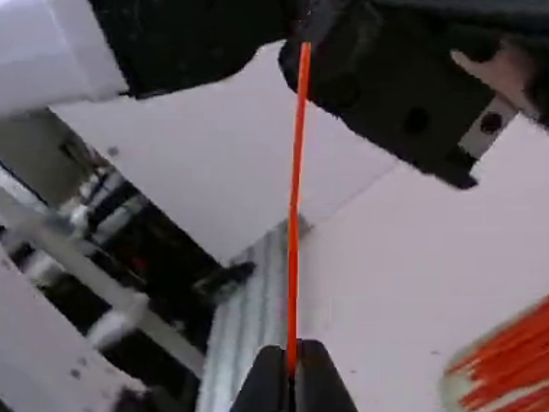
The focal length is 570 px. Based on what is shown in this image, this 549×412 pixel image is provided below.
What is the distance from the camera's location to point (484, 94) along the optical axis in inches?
5.39

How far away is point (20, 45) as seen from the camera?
22.9 centimetres

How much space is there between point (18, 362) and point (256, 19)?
10.96 inches

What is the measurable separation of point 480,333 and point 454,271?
3.68 inches

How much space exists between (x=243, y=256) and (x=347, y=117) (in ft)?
2.59

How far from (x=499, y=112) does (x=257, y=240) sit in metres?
0.77

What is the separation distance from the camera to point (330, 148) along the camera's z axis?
2.721ft

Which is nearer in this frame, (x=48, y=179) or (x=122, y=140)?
(x=122, y=140)

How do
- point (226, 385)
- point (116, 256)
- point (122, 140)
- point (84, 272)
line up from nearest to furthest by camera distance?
point (226, 385) → point (122, 140) → point (84, 272) → point (116, 256)

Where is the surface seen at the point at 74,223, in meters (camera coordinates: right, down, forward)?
(-0.657, 0.055, 1.888)

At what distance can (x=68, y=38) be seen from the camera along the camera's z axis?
0.22 m

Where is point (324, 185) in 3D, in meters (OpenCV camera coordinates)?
(0.075, -0.031, 0.857)

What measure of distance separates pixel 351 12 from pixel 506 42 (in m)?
0.03

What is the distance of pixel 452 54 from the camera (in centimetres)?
11.8

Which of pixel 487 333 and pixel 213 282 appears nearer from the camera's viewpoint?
pixel 487 333

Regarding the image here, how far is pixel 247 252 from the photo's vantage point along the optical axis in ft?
2.97

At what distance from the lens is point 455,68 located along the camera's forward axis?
12.8 cm

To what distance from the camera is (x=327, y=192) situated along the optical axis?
2.829ft

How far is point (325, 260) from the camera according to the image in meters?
0.79

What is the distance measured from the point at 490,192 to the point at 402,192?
156mm

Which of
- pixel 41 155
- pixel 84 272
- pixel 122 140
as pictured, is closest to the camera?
pixel 122 140

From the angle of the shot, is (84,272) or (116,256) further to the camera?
(116,256)

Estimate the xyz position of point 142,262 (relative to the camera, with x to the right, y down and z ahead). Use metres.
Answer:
(-0.444, 0.187, 1.939)
